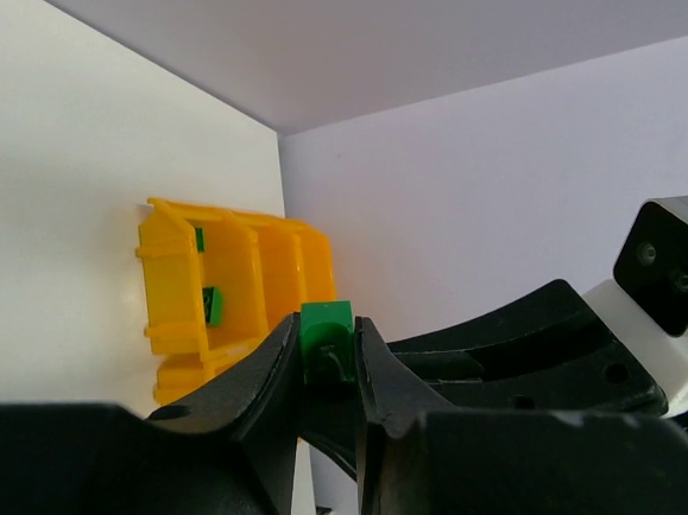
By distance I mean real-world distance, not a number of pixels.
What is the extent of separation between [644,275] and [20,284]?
44.0cm

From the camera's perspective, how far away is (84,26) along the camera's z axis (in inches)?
19.05

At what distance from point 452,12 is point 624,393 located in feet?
1.745

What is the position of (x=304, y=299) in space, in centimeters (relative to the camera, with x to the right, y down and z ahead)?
(-5.8, 6.3, 69.4)

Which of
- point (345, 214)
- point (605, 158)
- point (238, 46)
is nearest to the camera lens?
point (238, 46)

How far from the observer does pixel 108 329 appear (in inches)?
18.16

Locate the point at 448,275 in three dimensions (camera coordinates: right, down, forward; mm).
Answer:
(175, 31, 779)

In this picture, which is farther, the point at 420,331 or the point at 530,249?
the point at 420,331

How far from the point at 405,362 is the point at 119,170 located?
17.66 inches

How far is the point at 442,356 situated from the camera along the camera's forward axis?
167mm

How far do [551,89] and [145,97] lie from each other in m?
0.591

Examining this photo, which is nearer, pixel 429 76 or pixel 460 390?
pixel 460 390

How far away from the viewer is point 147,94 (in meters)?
0.557

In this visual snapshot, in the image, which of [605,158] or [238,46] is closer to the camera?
[238,46]

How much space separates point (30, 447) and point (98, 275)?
0.480 m

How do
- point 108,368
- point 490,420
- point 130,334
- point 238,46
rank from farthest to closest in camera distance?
point 238,46
point 130,334
point 108,368
point 490,420

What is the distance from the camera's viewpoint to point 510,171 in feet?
2.447

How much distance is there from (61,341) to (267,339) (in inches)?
14.94

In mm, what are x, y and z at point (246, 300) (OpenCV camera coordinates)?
(-121, 54, 579)

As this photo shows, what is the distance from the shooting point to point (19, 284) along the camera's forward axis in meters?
0.386

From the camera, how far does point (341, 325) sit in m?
0.125

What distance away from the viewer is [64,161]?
17.37 inches

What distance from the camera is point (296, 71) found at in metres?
0.652
